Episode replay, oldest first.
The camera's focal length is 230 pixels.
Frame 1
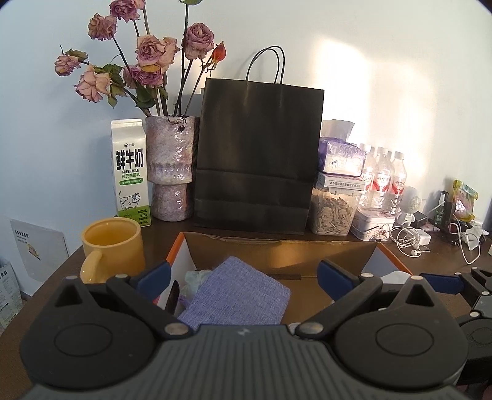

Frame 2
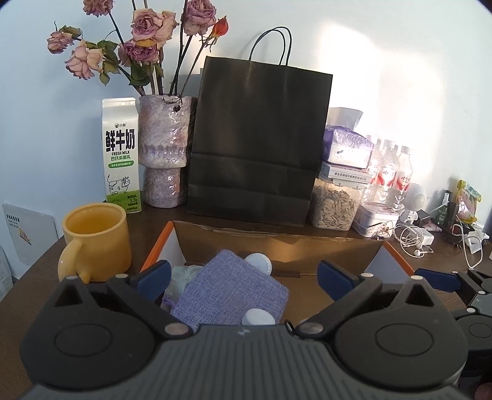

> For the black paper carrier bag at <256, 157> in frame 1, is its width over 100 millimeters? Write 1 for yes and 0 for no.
1
